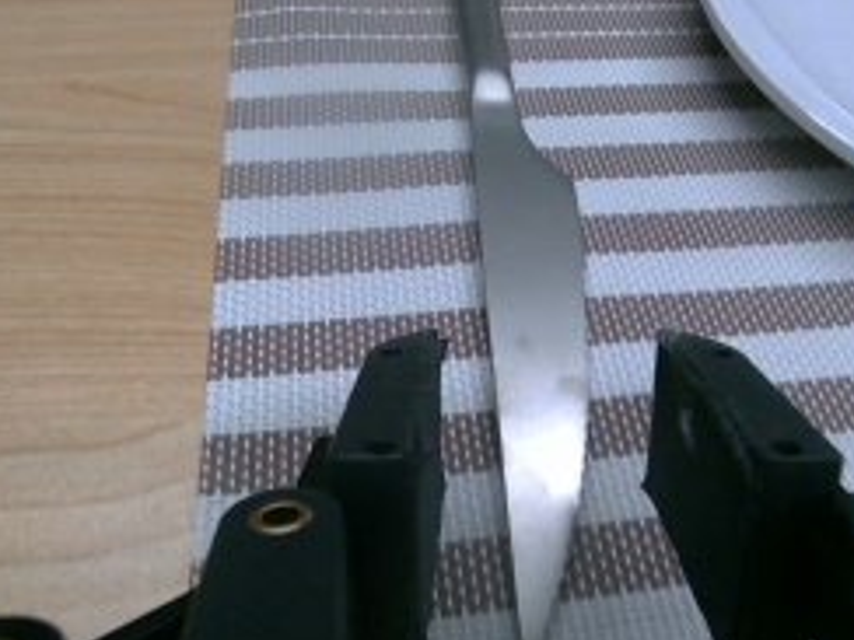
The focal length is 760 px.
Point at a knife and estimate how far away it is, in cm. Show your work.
Position in the image: (526, 208)
Edges: (484, 296), (582, 286)
Size in pixels = √((582 - 484)² + (296 - 286)²) = 99 px
Real size ≈ 1.9 cm
Depth = focal length · real size / size in pixels = 760 · 1.9 / 99 = 14.6 cm
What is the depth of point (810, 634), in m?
0.08
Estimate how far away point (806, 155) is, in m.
0.18
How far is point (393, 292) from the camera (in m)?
0.14
